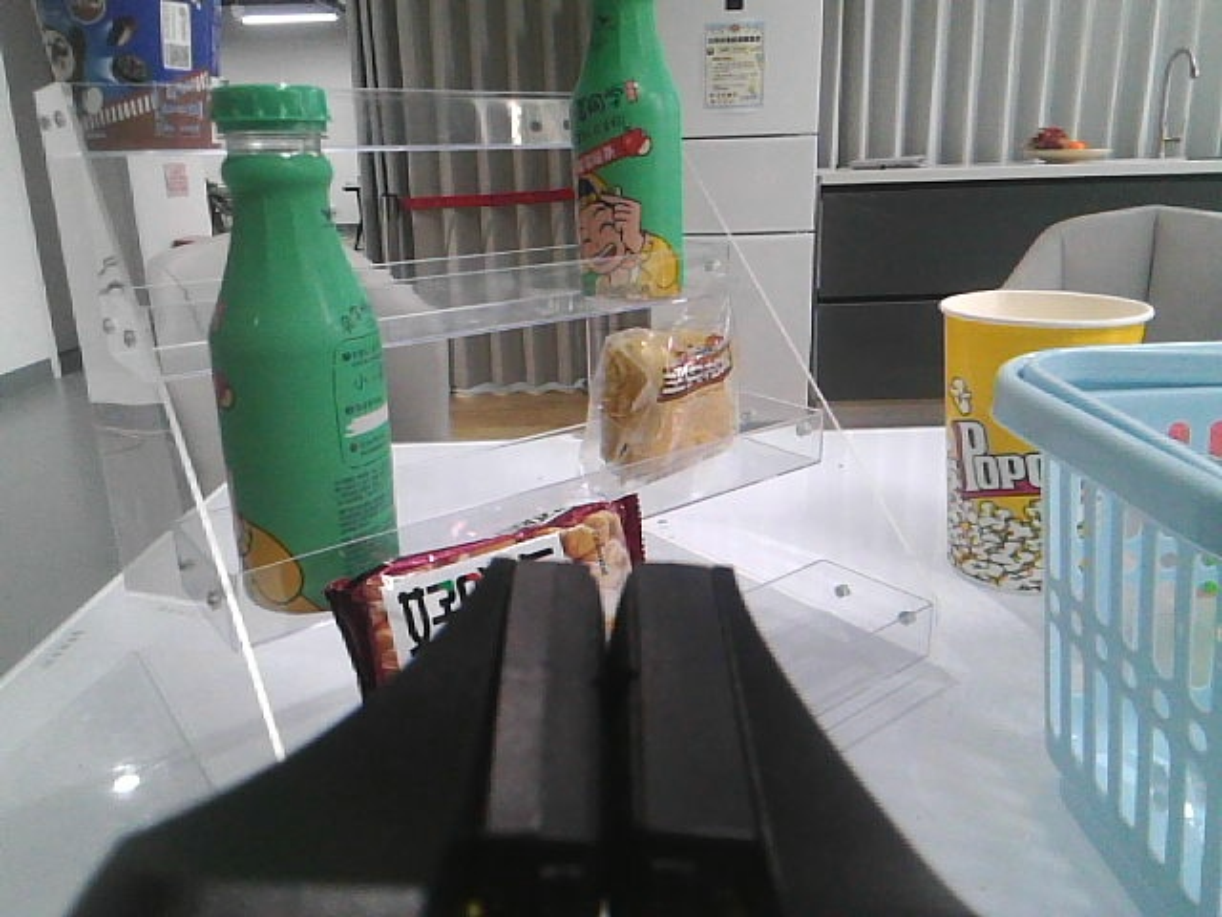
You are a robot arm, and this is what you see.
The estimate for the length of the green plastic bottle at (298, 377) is 19.7 cm.
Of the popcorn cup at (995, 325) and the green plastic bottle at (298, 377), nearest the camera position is the green plastic bottle.
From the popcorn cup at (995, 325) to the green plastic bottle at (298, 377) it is 39.8 cm.
